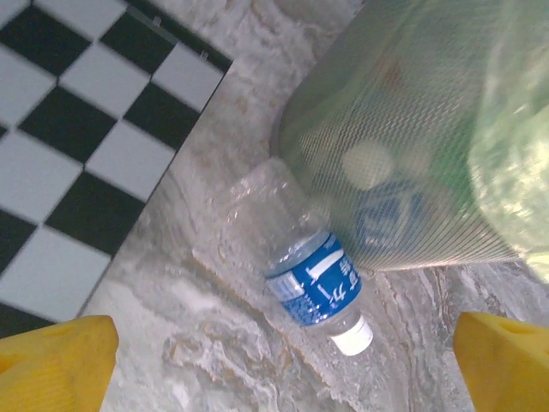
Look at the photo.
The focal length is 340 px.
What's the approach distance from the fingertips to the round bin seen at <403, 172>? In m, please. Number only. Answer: 0.114
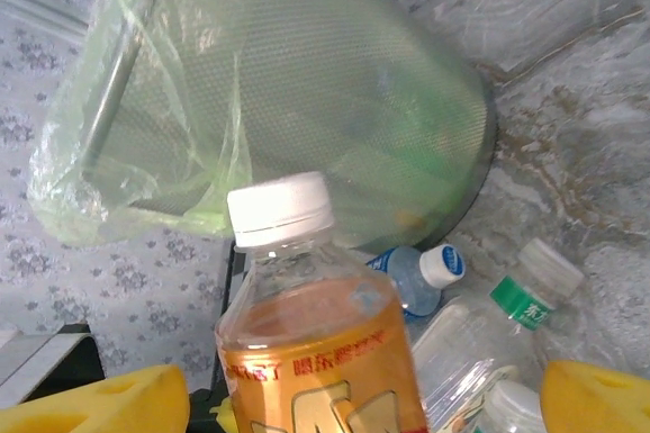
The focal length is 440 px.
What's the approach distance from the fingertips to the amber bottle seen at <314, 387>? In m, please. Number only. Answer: 0.014
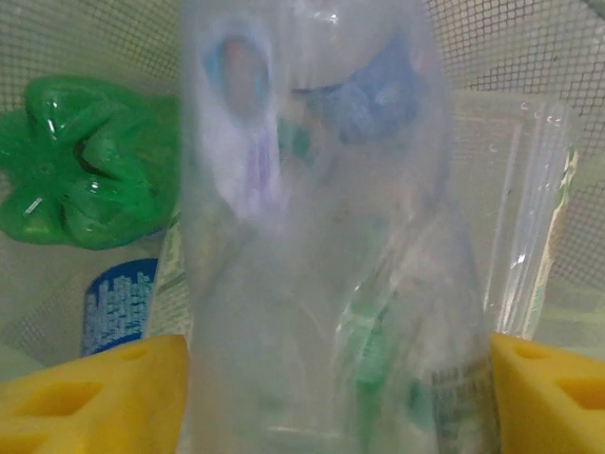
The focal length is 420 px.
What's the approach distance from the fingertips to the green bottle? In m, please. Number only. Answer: 0.054
